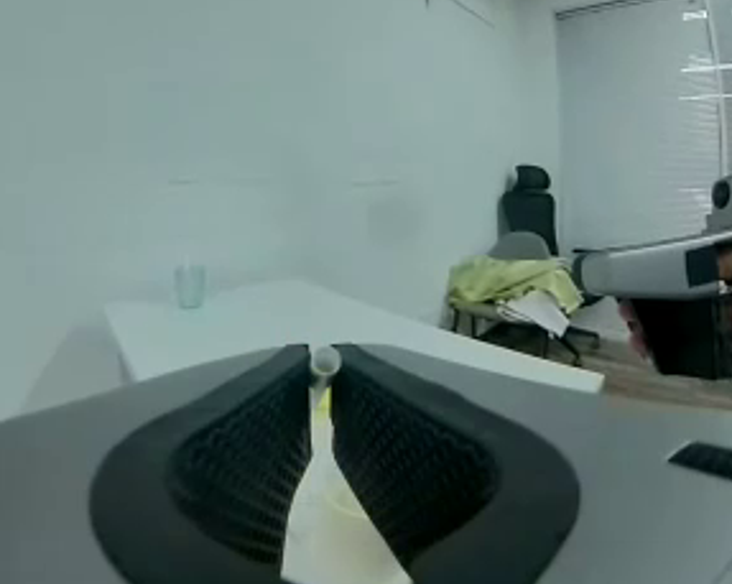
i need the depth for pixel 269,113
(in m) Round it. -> 1.1 m
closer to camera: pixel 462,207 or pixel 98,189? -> Pixel 98,189
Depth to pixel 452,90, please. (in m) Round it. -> 1.9 m
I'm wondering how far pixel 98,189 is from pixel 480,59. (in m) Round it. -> 2.2 m
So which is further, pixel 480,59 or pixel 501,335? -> Pixel 501,335
